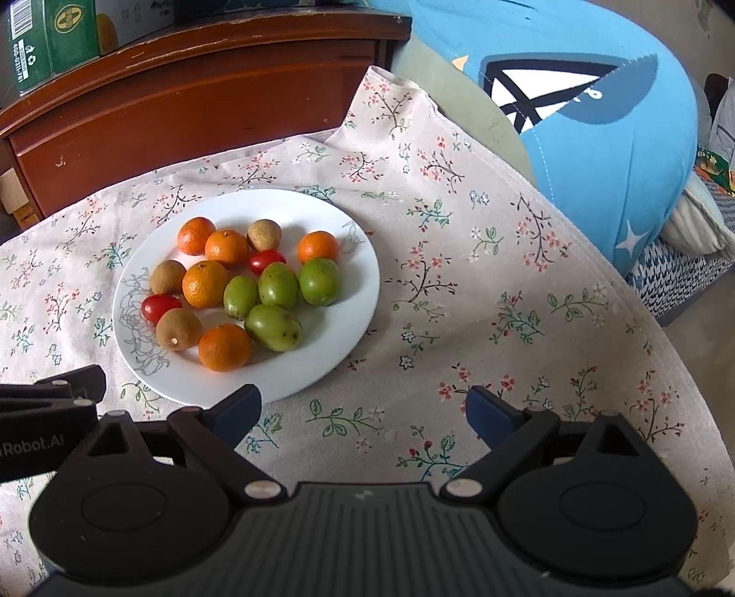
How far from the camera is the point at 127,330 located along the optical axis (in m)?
0.200

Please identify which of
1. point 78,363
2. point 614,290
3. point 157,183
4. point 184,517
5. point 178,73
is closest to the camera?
point 184,517

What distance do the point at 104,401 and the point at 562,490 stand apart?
256mm

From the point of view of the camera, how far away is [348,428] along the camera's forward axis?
192 millimetres

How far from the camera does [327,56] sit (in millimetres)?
287

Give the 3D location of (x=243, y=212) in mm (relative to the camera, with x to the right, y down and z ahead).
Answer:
(-106, -86, 284)

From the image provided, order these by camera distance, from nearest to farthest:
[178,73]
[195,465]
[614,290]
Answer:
[195,465] < [614,290] < [178,73]

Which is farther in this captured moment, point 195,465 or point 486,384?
point 486,384

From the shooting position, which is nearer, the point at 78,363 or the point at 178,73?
the point at 78,363

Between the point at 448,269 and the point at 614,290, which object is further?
the point at 448,269

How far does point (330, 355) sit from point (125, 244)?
0.234m

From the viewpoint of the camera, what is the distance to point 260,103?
1.009 feet

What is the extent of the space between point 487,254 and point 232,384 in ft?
0.699

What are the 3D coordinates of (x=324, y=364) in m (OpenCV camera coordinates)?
(-0.023, 0.032, 0.200)

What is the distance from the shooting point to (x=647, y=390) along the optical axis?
0.168 m

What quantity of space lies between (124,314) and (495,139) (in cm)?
30.4

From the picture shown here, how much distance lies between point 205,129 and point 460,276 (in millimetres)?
303

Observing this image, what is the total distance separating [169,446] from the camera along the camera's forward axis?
0.076 m

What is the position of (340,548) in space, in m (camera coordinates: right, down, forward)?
(-0.003, 0.036, 0.043)

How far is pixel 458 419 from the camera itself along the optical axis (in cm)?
19.9

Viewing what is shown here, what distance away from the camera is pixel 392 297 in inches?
9.81

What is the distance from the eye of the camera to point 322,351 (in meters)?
0.207

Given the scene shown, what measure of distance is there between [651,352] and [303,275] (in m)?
0.239
